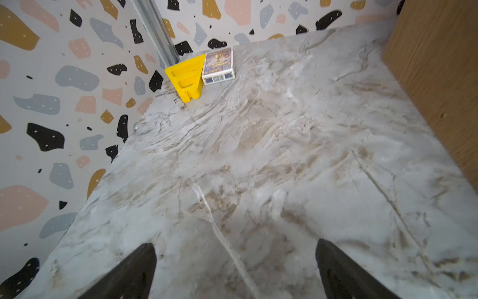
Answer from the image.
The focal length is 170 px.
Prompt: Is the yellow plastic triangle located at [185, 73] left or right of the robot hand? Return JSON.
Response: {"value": "left"}

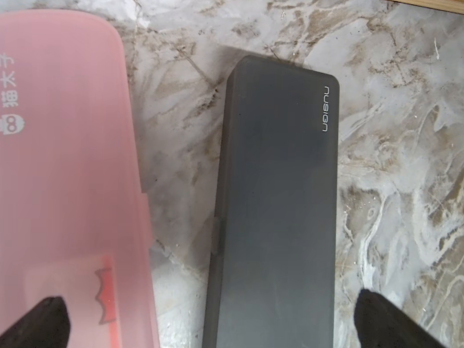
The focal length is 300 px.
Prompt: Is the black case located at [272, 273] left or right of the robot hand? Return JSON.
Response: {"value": "right"}

